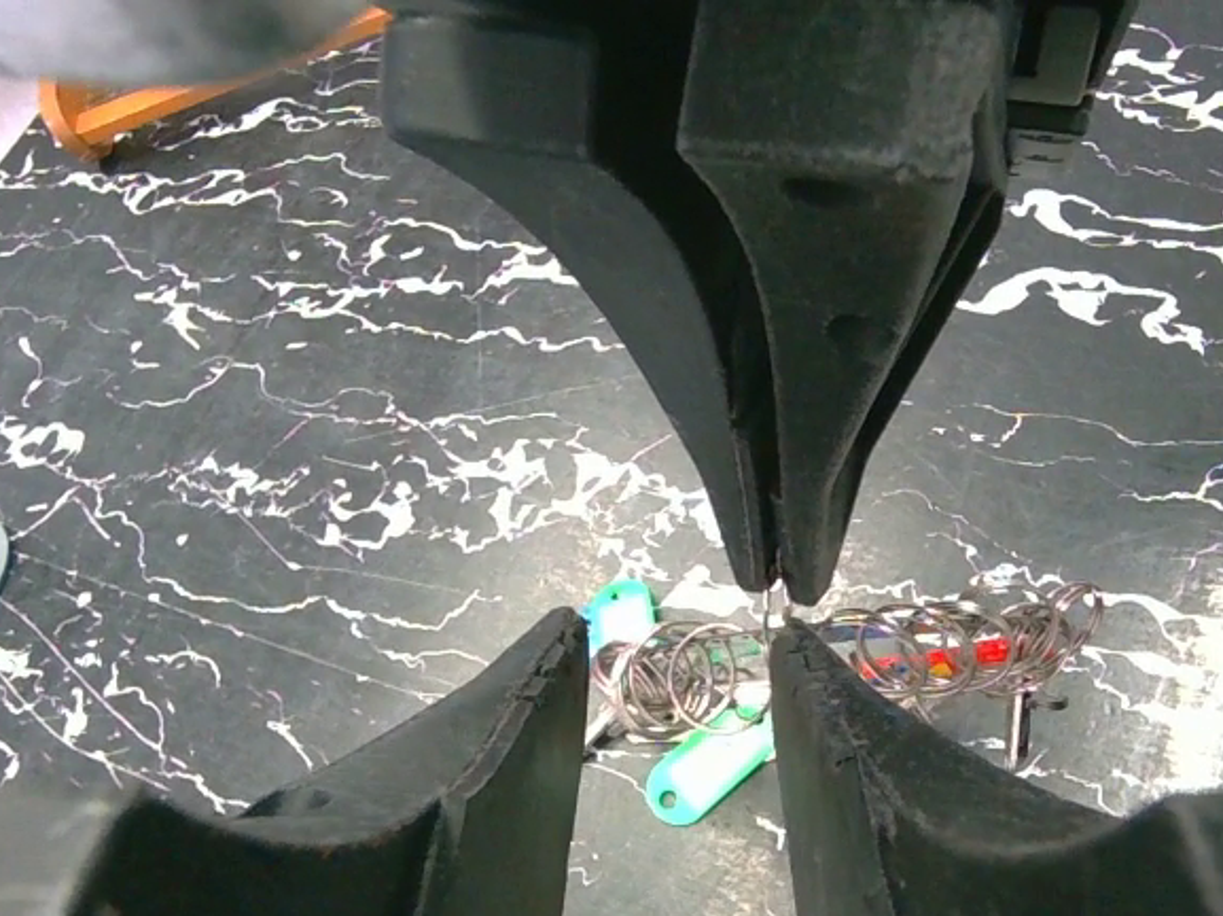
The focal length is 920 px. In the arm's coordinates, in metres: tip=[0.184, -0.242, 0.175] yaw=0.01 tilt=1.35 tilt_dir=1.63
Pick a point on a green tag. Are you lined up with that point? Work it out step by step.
Green tag: pixel (715, 758)
Spot straight below the gripper: (787, 800)
Offset right in the image ≈ -0.023 m
Offset up in the image ≈ 0.013 m
Image right, in the arm's axes = (cos(yaw), sin(yaw)) = (cos(0.01), sin(0.01)) = (1.000, 0.010)
Image up, in the arm's axes = (-sin(yaw), cos(yaw)) = (-0.010, 1.000)
Move = offset right × image right + offset up × image up = -0.023 × (1.000, 0.010) + 0.013 × (-0.010, 1.000) = (-0.023, 0.013) m
New position = tip + move = (0.184, -0.242) + (-0.023, 0.013) = (0.161, -0.229) m
Distance to move = √((-0.023)² + 0.013²) = 0.026 m
Lined up (within 0.02 m)? 0.026 ≥ 0.02, so no
